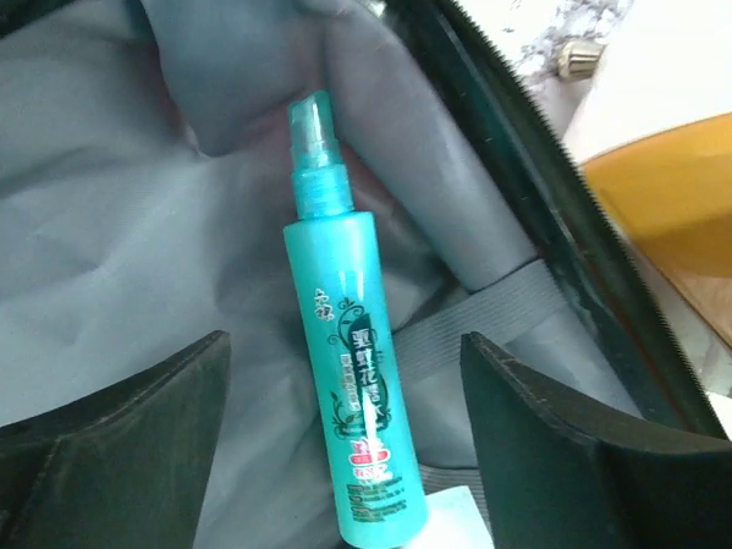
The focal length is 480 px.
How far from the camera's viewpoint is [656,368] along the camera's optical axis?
0.173 m

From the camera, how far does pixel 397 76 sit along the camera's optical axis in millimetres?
145

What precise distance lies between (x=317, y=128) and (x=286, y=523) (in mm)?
169

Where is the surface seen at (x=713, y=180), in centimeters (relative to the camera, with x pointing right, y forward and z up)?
(11.8, 16.1, 3.2)

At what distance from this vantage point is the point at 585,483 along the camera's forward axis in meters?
0.067

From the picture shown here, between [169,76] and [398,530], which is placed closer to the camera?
[169,76]

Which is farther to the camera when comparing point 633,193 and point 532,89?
point 532,89

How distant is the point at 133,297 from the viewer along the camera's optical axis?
19.0 cm

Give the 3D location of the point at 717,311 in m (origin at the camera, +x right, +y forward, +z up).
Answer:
(0.162, 0.218, -0.017)

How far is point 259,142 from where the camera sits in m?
0.188

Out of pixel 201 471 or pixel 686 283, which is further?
pixel 686 283

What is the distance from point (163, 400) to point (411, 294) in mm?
117

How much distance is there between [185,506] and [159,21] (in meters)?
0.119

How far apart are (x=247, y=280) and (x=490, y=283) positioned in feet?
0.333

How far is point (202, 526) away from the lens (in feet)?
0.604

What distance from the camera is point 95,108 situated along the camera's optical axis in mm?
140

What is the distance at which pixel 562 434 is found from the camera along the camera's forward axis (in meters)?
0.074

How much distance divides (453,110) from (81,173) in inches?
4.89

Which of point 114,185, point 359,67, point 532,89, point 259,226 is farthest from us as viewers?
point 532,89

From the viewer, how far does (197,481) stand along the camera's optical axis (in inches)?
4.78

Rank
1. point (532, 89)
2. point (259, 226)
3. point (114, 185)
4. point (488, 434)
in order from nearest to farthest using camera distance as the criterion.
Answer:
point (488, 434)
point (114, 185)
point (259, 226)
point (532, 89)

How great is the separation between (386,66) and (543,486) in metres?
0.120

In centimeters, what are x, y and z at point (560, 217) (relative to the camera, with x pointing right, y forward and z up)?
(6.2, 15.2, 1.8)
